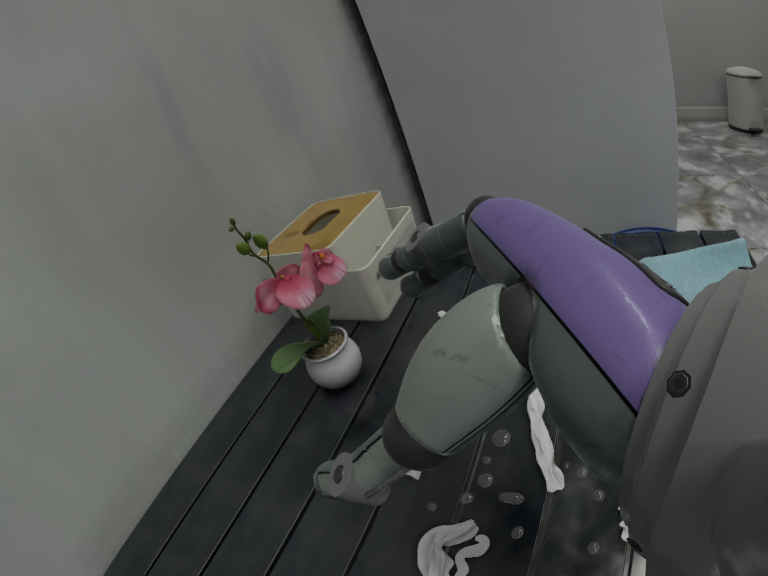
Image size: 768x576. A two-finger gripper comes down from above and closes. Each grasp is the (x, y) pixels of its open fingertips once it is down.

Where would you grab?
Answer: [[296, 323], [350, 327]]

